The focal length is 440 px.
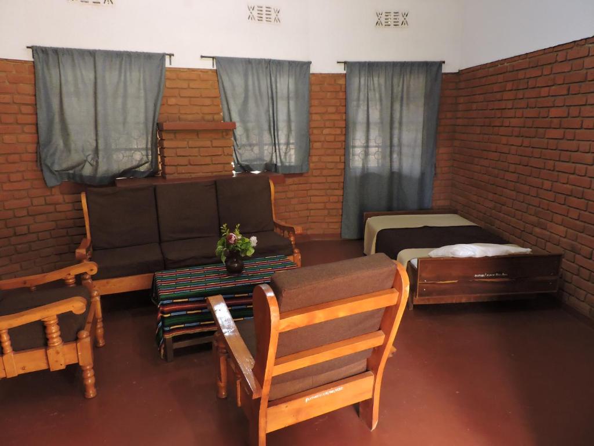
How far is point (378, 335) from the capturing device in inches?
76.4

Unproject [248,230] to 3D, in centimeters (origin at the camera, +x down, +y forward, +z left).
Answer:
(7, 431, 48)

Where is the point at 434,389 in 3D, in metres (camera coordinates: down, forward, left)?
(0.97, 2.56, -0.80)

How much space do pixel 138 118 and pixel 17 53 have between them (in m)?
1.15

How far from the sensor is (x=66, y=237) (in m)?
4.45

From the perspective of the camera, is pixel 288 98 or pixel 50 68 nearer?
pixel 50 68

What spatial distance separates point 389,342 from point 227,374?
101 centimetres

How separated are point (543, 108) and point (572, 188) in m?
0.78

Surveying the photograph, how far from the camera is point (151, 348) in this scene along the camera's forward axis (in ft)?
9.93

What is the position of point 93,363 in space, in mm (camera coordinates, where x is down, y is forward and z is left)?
(832, 2609, 1211)

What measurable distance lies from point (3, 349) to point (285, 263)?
188cm

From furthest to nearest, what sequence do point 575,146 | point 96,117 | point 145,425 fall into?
point 96,117
point 575,146
point 145,425

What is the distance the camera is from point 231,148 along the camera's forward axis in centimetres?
470

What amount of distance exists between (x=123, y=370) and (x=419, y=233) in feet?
9.56

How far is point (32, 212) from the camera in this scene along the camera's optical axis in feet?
13.9

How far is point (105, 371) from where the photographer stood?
275cm

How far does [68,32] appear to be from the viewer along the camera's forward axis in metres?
4.11

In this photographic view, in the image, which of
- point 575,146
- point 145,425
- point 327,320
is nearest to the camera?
point 327,320

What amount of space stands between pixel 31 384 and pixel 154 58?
3208 mm

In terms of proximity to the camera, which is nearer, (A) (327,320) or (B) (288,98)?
(A) (327,320)

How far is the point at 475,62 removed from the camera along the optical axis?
493 cm

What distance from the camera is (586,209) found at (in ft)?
11.1
